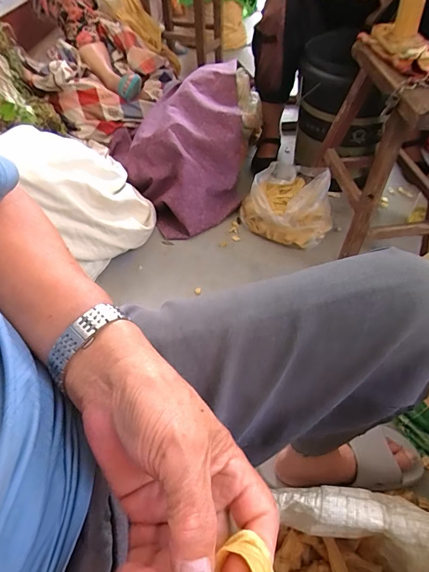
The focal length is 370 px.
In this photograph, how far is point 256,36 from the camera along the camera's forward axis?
105.8 centimetres

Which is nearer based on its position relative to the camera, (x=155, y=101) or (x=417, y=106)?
(x=417, y=106)

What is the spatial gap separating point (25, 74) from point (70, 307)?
59.07 inches

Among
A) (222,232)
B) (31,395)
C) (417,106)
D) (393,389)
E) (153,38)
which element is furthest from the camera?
(153,38)

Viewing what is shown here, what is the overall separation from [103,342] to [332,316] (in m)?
0.183

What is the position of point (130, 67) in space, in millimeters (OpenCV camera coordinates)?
(-355, -922, 1568)

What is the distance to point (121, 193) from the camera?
1.066m

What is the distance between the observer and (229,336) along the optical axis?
12.17 inches

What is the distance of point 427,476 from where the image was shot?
664 mm

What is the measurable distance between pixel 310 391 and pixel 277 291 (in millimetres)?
89

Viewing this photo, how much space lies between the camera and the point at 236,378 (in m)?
0.309

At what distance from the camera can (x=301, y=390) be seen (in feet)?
1.041

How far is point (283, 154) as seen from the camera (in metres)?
1.401

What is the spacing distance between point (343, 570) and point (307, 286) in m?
0.357

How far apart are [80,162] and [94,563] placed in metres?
0.853

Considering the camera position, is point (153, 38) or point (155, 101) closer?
point (155, 101)

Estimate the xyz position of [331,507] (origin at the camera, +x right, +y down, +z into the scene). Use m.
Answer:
(0.105, 0.199, 0.335)

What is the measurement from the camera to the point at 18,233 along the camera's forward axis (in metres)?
0.271

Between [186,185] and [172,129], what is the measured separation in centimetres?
17.3

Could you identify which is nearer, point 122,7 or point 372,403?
point 372,403

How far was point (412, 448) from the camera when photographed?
2.185 feet

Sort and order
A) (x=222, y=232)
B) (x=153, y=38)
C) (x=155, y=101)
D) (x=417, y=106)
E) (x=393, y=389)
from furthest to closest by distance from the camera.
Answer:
(x=153, y=38), (x=155, y=101), (x=222, y=232), (x=417, y=106), (x=393, y=389)

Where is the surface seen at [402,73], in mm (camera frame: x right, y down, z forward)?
(377, -426, 747)
